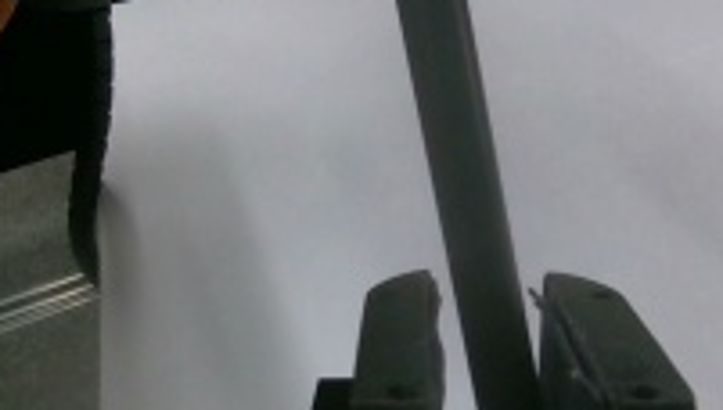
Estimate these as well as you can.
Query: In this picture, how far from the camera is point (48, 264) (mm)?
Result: 1333
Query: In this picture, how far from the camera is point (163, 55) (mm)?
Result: 421
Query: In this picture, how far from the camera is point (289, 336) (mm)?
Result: 240
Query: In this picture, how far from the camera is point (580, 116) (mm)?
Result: 302
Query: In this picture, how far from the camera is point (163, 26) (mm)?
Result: 453
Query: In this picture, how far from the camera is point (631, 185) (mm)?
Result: 264
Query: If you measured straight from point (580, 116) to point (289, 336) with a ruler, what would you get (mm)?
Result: 145
